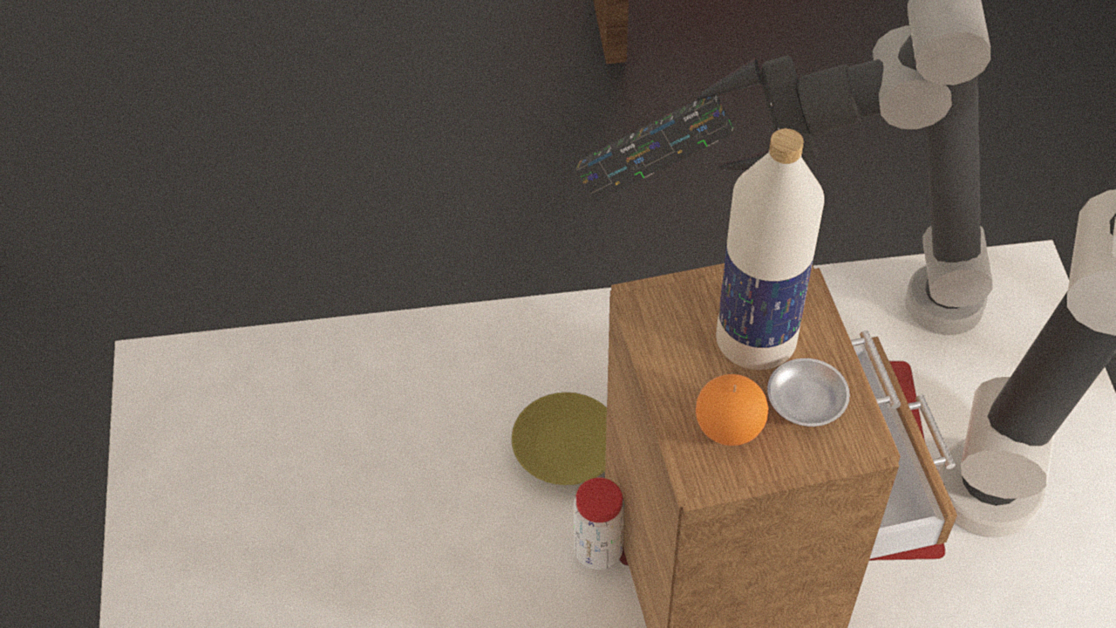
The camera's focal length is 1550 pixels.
**Question:** For this photo, is the bowl seen at (808,392) or the plate seen at (561,438) closer to the camera?
**Answer:** bowl

**Question:** Could you work out the distance between the surface at (370,0) and the bowl seen at (808,392) (meters)? Number only.
**Answer:** 2.41

**Question:** What's the 3D distance the box seen at (655,146) to the surface at (612,450) (meters)? Number only.
**Answer:** 0.39

**Question:** How much extra distance from the camera does the surface at (290,490) have compared with the surface at (642,346) (meters)? Number only.
**Answer:** 0.39

**Question:** Give the depth of the jar seen at (598,523) relative to the camera. Use meters. Number only.
**Answer:** 1.90

**Question:** How far away does the box seen at (655,146) sit from the point where this was shot (meters)? Number only.
**Answer:** 1.96

